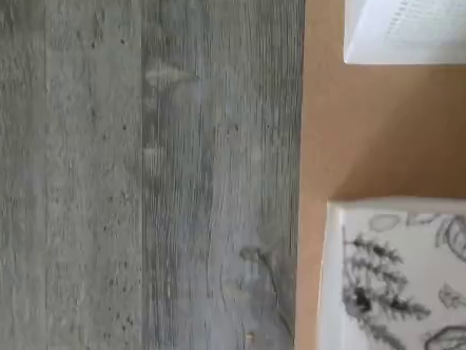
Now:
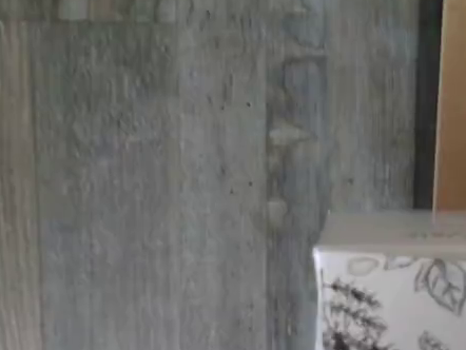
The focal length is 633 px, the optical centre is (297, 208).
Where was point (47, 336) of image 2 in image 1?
out of view
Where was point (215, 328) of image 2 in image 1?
[85, 288]
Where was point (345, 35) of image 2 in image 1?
out of view
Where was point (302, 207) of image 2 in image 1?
[181, 154]
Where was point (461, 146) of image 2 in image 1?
[327, 65]
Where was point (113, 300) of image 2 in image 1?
out of view
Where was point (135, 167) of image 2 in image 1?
out of view
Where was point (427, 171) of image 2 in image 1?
hidden
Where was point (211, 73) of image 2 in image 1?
[81, 7]
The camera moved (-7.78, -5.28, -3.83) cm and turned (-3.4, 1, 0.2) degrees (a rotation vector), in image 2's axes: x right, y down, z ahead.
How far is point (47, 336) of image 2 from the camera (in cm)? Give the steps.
Same point in image 1: out of view, so can't triangulate
Depth by eye ≈ 41.2 cm
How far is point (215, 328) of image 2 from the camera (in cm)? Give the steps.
Same point in image 1: (85, 288)
Lens distortion: small
Without the rotation = (85, 288) rotated by (3.4, -1, -0.2) degrees = (74, 251)
Disparity in x = 74 - 215 = -141 px
Pixels from centre = 74 - 297 = -223 px
Depth = (focal length × move right - pixels from centre × move ahead) / disparity = (633 × (-7.78) - (-223) × (-3.83)) / (-141) = (-4924.74 - 854.09) / (-141) = -5778.83 / (-141) = 41.0 cm
